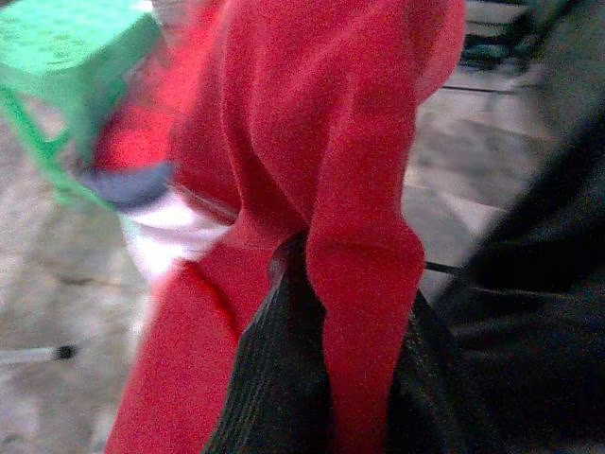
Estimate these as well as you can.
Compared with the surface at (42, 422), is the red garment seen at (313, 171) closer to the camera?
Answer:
yes
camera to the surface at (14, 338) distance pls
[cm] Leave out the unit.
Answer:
76.8
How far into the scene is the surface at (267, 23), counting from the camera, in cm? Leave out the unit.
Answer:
7.1
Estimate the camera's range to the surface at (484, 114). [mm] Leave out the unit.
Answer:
1051
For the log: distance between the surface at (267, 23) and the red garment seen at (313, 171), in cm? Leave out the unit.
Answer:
3.0
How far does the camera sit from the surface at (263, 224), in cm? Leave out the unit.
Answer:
9.3
